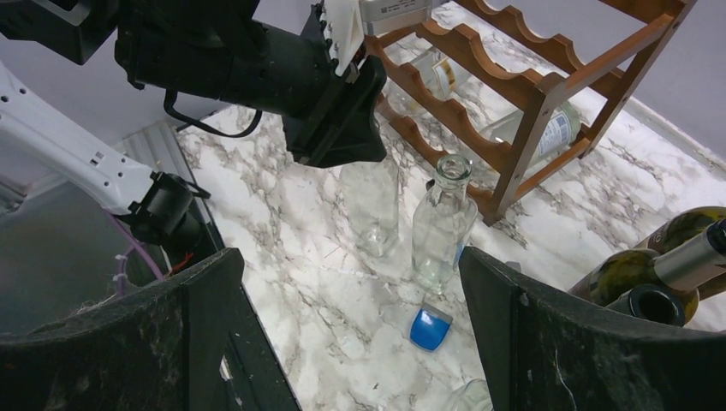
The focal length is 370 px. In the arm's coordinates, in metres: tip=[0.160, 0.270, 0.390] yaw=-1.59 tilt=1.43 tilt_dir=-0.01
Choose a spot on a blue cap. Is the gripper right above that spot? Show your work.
Blue cap: at (431, 321)
Spot straight below the gripper: (385, 381)
Offset right in the picture ≈ 0.063 m
Offset up in the picture ≈ 0.067 m
Picture right, in the arm's axes = (cos(yaw), sin(yaw)) = (cos(-1.59), sin(-1.59)) = (-0.019, -1.000)
Picture up, in the arm's axes = (-sin(yaw), cos(yaw)) = (1.000, -0.019)
Move = offset right × picture right + offset up × picture up = 0.063 × (-0.019, -1.000) + 0.067 × (1.000, -0.019) = (0.066, -0.064) m
Target = tip + move = (0.160, 0.270) + (0.066, -0.064) = (0.226, 0.206) m
Length of the move = √(0.066² + (-0.064)²) = 0.092 m
Lined up (within 0.02 m)? 0.092 ≥ 0.02, so no
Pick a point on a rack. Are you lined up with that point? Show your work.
Rack: at (535, 92)
Spot straight below the gripper: (385, 381)
Offset right in the picture ≈ 0.154 m
Offset up in the picture ≈ 0.208 m
Picture right, in the arm's axes = (cos(yaw), sin(yaw)) = (cos(-1.59), sin(-1.59)) = (-0.019, -1.000)
Picture up, in the arm's axes = (-sin(yaw), cos(yaw)) = (1.000, -0.019)
Move = offset right × picture right + offset up × picture up = 0.154 × (-0.019, -1.000) + 0.208 × (1.000, -0.019) = (0.205, -0.158) m
Target = tip + move = (0.160, 0.270) + (0.205, -0.158) = (0.365, 0.112) m
Length of the move = √(0.205² + (-0.158)²) = 0.259 m
Lined up (within 0.02 m)? 0.259 ≥ 0.02, so no
